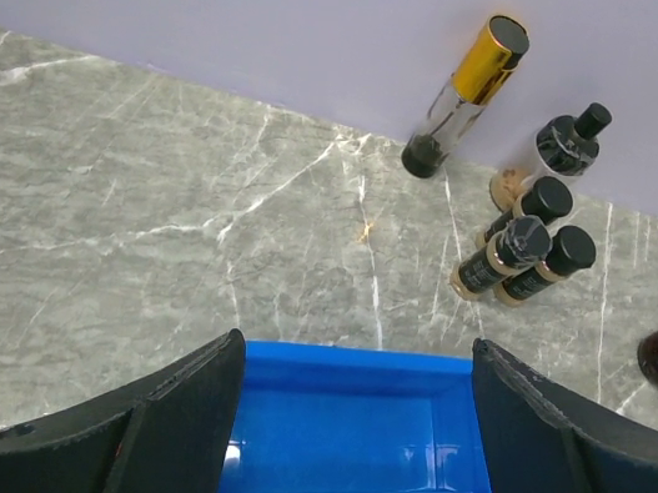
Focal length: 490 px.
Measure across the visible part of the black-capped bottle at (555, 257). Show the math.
Real size ~ 10.4 cm
Edges: (495, 289), (590, 240)
Apparent size = sqrt((590 - 495)**2 + (289 - 240)**2) = 107 px
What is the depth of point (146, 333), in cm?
36.9
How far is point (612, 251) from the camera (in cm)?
58.9
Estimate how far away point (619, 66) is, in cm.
43.9
